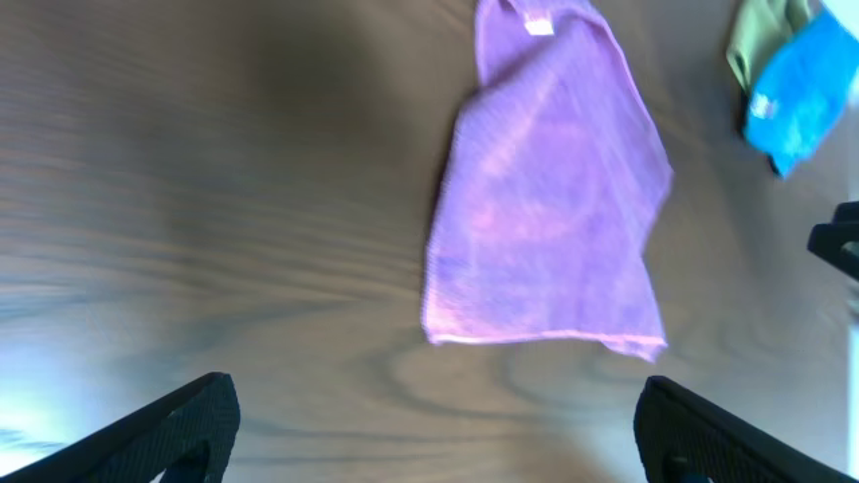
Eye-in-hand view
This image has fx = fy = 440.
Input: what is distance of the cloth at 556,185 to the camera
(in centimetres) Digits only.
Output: 32.6
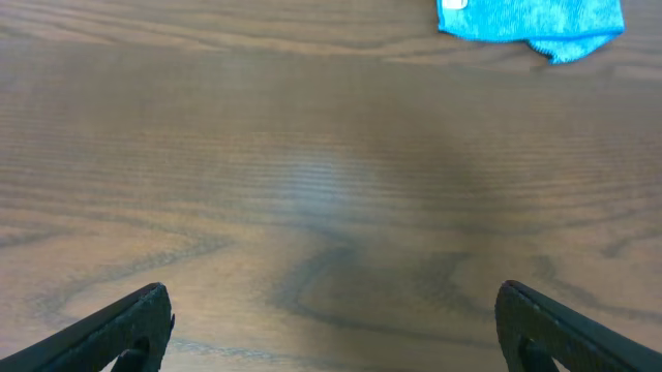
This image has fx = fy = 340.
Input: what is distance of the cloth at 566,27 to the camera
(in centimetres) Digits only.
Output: 32.3
